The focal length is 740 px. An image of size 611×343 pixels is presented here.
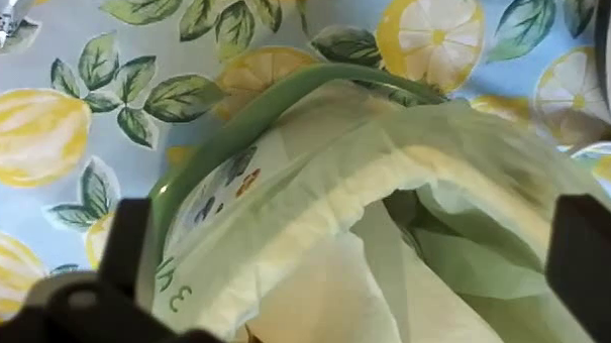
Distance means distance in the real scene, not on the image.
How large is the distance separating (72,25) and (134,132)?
84 millimetres

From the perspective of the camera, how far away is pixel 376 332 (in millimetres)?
392

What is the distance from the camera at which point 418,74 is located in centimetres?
51.4

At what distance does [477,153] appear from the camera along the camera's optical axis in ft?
1.032

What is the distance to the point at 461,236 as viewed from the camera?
0.405m

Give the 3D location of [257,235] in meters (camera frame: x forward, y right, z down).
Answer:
(0.319, -0.021, 0.027)

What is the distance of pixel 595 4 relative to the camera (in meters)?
0.512

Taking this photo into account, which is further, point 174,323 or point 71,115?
point 71,115

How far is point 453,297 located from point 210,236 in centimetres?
12.3

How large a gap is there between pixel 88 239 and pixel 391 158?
11.74 inches

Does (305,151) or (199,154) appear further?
(199,154)

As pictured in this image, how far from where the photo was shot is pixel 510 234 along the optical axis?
0.364 metres

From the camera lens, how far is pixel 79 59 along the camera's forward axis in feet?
1.527

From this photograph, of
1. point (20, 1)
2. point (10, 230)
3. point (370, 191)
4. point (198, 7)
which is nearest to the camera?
point (370, 191)

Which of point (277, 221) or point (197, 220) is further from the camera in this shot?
point (197, 220)

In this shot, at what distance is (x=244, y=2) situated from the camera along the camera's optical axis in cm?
47.0

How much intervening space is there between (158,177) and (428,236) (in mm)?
196

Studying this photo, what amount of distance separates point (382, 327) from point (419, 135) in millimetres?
119

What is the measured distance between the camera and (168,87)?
0.486m

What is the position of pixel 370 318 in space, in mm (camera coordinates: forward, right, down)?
(394, 32, 76)

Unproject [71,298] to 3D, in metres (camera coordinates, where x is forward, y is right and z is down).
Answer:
(0.112, -0.036, 0.020)

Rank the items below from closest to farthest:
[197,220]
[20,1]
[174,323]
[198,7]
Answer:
[174,323] → [197,220] → [20,1] → [198,7]
